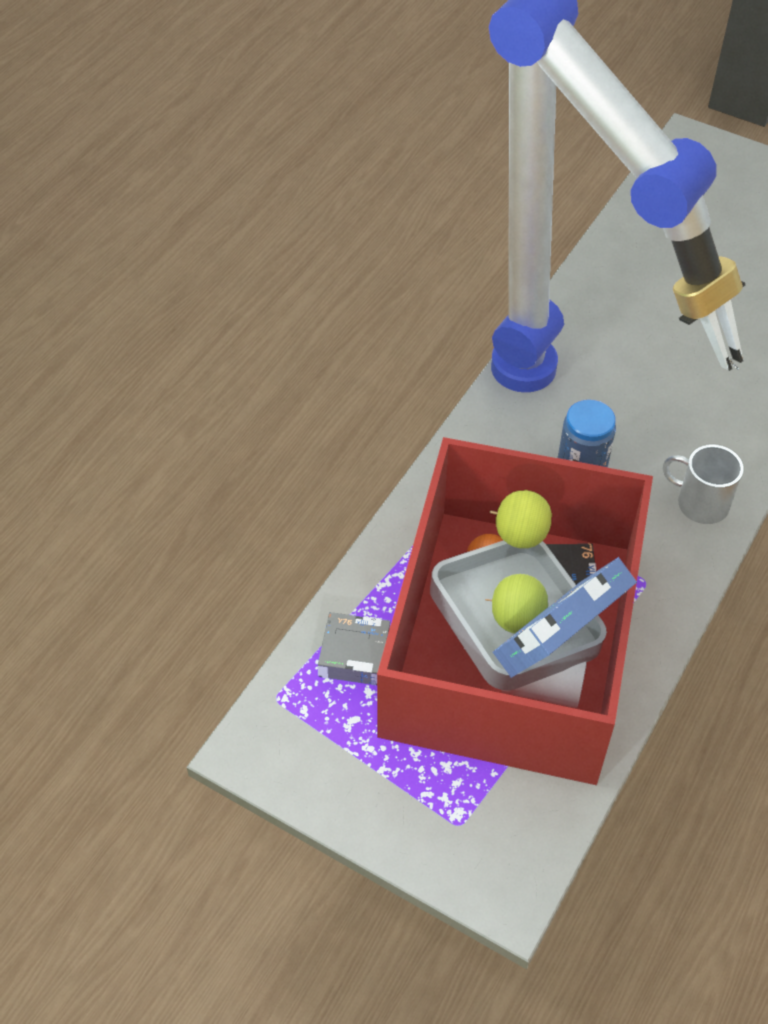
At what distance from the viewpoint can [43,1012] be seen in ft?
7.339

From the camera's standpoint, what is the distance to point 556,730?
67.86 inches

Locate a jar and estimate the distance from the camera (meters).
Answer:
(588, 433), 2.017 meters

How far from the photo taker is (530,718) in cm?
171.5

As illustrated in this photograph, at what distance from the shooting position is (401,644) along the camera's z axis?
1839 millimetres

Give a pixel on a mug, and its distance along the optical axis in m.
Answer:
(702, 494), 2.024 m

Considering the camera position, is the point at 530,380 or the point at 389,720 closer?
the point at 389,720

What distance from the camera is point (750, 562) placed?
2782 mm

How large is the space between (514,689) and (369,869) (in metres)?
0.304

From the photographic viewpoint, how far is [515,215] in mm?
1987

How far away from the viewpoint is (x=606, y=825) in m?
2.438

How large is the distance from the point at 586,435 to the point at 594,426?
21mm

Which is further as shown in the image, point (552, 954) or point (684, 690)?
point (684, 690)

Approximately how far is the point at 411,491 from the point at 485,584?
26.4 cm

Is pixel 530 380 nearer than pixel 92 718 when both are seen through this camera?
Yes

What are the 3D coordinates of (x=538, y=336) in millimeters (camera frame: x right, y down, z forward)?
(242, -275, 2146)

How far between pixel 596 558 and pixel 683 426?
12.12 inches

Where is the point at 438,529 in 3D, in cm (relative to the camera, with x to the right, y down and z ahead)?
(8.1, 2.6, 204.0)

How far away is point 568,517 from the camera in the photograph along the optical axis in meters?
2.014
